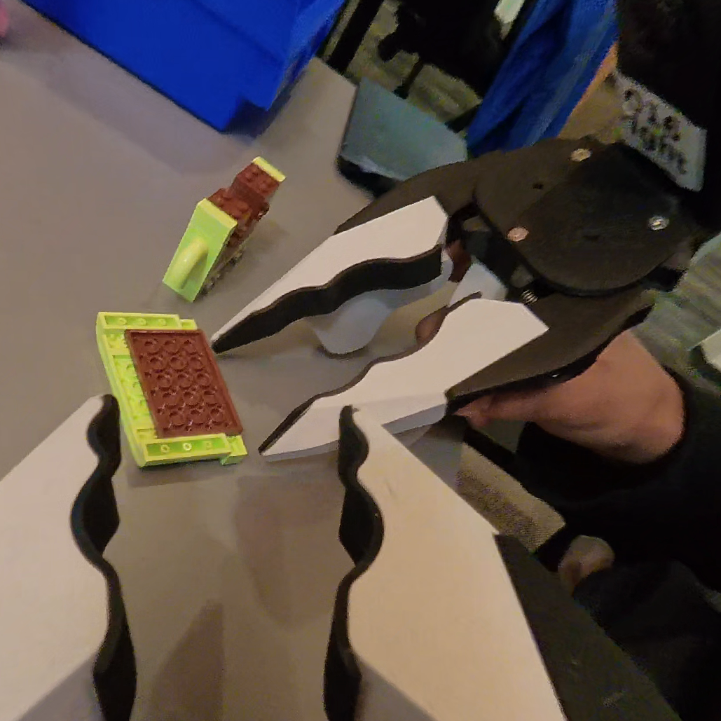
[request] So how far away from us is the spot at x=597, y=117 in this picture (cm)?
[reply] 400.9 centimetres
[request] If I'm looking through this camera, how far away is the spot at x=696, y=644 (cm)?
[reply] 22.2 centimetres
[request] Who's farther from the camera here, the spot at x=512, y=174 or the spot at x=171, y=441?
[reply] the spot at x=512, y=174
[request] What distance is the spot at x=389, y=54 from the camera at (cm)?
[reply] 219.2 centimetres
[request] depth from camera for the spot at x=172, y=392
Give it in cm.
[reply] 19.5 centimetres
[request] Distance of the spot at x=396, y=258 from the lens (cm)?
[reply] 22.9 centimetres
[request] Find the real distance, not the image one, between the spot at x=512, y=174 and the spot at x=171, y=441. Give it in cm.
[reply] 16.0 centimetres
